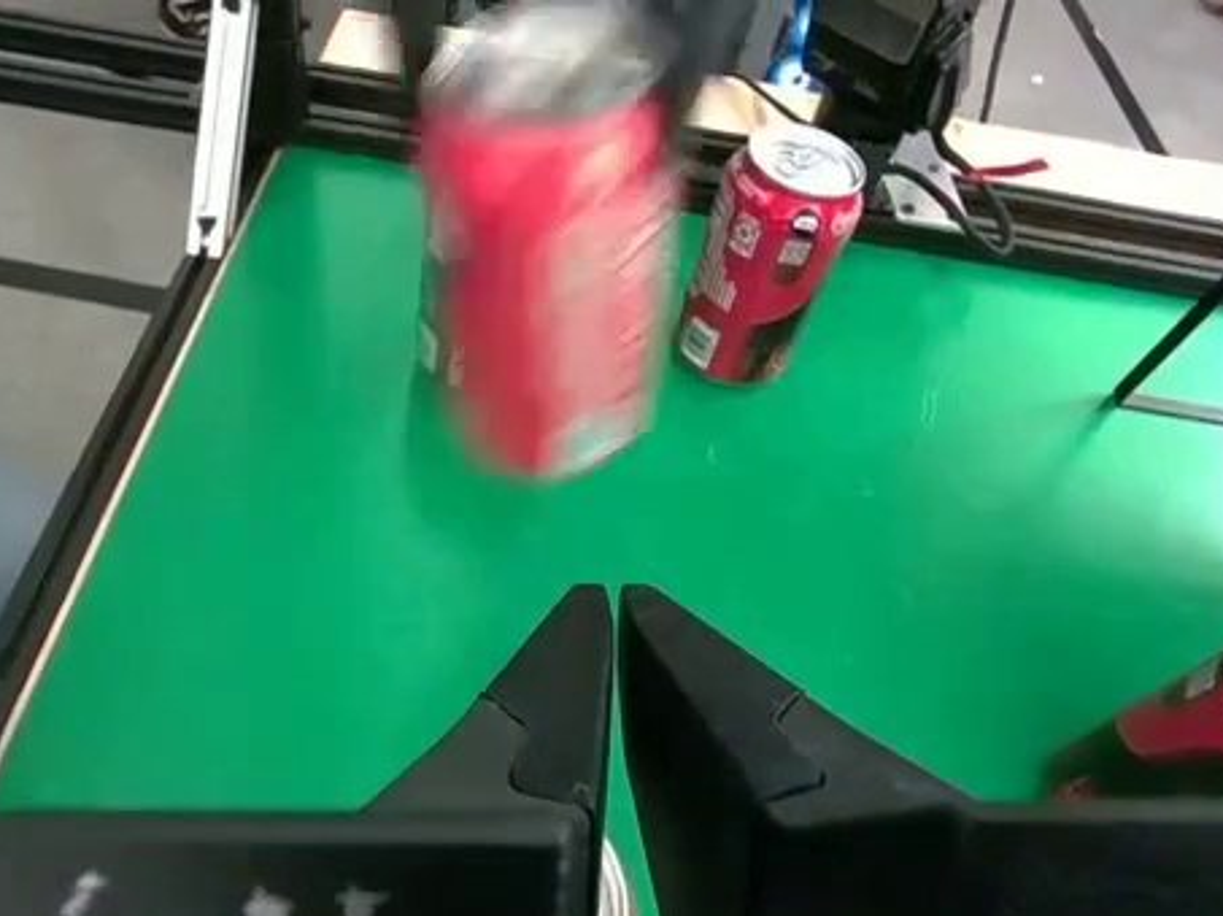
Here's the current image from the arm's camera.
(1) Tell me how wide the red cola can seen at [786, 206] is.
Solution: About 0.06 m, judging by the image.
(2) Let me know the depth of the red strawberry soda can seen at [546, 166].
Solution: Close to 0.20 m.
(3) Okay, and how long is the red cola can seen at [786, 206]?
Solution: Best guess, 0.13 m.
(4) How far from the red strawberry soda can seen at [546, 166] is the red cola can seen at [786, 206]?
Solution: Roughly 0.22 m in a straight line.
